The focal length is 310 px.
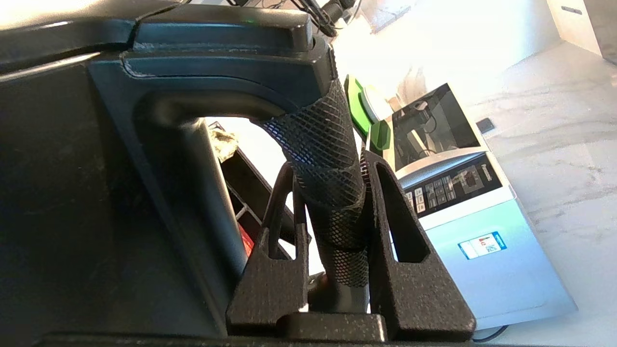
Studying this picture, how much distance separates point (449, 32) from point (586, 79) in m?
0.527

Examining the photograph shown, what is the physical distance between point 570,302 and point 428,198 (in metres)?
0.300

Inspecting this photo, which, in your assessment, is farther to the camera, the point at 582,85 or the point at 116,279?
the point at 582,85

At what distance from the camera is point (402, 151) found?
731mm

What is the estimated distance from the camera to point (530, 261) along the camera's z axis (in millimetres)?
510

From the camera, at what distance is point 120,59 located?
2.71 inches

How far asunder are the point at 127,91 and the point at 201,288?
69mm

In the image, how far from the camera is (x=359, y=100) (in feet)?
3.289

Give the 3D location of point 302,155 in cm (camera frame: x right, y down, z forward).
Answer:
(-0.2, -0.5, 8.4)

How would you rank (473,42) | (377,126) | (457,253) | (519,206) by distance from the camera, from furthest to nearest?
(473,42)
(377,126)
(457,253)
(519,206)

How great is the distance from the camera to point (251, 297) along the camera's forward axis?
74mm

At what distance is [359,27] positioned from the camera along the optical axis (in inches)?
59.02

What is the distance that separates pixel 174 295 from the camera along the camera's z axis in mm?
103

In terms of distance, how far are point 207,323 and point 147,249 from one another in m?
0.041

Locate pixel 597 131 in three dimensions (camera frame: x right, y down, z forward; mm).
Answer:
(762, -118, 814)

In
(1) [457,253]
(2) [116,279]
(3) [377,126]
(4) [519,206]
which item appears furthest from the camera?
(3) [377,126]

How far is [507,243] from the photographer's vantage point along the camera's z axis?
1.647 feet

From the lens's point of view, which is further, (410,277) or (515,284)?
(515,284)

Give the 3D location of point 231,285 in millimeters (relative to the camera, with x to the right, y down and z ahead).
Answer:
(-30, 41, 117)

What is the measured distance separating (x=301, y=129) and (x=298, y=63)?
16mm

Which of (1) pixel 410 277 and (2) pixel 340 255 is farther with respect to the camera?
(2) pixel 340 255

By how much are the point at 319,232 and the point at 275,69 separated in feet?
0.183

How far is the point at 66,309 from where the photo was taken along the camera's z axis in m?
0.085
